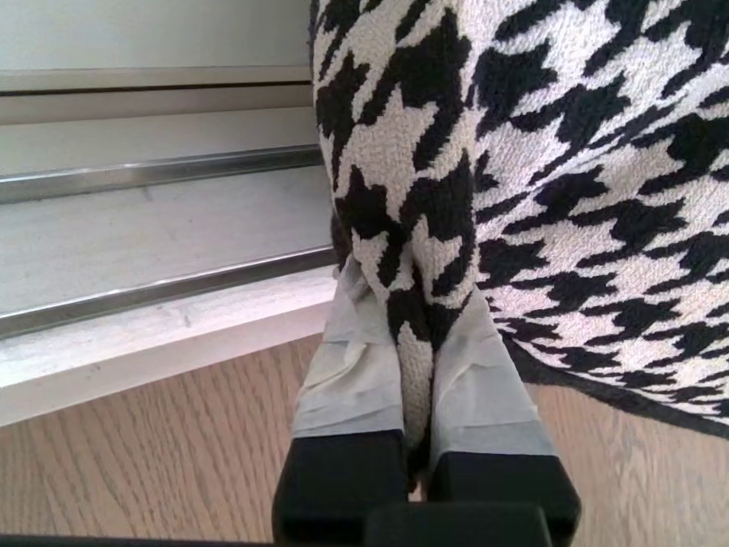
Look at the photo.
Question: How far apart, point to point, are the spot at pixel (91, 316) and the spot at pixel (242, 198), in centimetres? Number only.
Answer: 7.0

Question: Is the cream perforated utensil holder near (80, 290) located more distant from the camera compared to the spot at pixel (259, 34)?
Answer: no cream perforated utensil holder in view

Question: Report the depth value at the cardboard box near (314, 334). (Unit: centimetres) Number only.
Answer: cardboard box not found

